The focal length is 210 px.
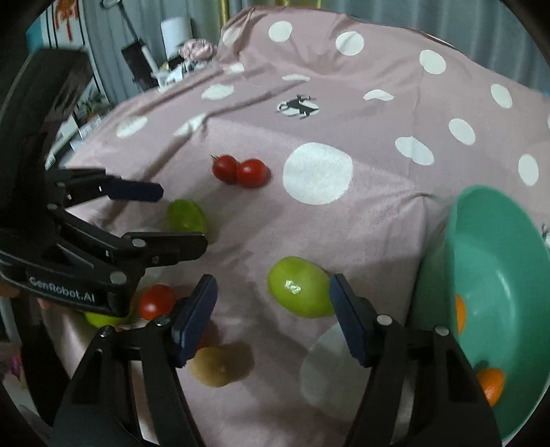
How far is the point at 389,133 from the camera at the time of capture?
10.63 inches

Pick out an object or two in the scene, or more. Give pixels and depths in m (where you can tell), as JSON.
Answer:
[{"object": "yellowish fruit", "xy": [216, 366], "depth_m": 0.102}, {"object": "green bowl", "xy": [492, 261]}, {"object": "round green fruit", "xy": [299, 291], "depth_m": 0.122}, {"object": "table", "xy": [246, 223], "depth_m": 0.189}]

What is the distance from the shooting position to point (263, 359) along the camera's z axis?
12.1 centimetres

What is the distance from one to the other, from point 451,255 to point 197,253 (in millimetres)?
142

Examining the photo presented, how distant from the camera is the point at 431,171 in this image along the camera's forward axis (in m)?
0.226

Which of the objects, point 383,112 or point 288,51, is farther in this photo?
point 288,51

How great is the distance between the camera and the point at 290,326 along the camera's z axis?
0.133 m

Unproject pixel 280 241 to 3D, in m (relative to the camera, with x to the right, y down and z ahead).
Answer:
(0.004, 0.014, 0.176)

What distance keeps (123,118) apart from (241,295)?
1.447ft

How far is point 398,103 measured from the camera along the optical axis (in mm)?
316

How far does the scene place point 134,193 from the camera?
0.500 feet

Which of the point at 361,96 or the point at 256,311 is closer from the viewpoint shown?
the point at 256,311

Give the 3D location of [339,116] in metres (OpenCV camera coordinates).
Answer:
(0.101, -0.173, 0.295)

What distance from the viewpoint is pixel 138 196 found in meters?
0.157

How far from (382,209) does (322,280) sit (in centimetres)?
9.4

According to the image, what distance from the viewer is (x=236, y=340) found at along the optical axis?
129mm

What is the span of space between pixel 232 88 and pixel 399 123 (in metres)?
0.331
